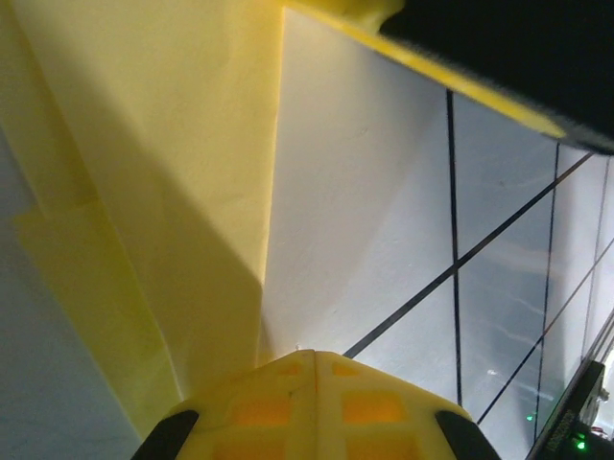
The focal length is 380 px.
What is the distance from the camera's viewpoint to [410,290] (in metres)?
0.126

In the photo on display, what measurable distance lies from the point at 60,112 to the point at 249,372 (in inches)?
2.29

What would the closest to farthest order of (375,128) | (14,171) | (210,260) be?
(14,171), (210,260), (375,128)

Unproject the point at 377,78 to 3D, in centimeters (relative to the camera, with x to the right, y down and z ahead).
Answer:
(1.8, -3.9, 9.7)

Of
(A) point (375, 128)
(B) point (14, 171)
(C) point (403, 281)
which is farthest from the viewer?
(C) point (403, 281)

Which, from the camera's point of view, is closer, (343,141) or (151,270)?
(151,270)

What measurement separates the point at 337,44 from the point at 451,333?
0.389 feet

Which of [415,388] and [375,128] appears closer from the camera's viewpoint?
[415,388]

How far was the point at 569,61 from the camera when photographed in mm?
41

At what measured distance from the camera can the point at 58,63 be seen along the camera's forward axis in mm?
54

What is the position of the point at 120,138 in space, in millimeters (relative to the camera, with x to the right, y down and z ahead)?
(-30, -15, 61)

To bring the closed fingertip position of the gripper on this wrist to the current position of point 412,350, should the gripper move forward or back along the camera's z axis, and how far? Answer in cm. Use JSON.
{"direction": "forward", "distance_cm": 4.1}

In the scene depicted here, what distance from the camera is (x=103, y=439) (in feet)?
0.225

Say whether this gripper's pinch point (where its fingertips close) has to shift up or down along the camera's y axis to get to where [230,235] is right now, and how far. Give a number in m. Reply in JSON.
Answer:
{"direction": "up", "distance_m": 0.034}

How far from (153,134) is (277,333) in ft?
0.174

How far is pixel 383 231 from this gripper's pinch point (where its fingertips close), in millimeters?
44

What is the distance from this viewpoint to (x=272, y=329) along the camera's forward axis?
0.295 ft

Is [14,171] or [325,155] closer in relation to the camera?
[14,171]

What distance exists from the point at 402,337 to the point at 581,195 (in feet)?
0.612

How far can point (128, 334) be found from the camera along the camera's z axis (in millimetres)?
68

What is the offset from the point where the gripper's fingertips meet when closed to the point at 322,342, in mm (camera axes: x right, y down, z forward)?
(3, -4, 9)

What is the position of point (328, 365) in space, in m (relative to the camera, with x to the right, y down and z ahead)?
(0.005, 0.029, 0.081)

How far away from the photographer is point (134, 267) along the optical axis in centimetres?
6.6

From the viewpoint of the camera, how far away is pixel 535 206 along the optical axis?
0.611ft

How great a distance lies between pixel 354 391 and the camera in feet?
0.235

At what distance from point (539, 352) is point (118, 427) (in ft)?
0.833

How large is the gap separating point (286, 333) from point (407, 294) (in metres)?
0.050
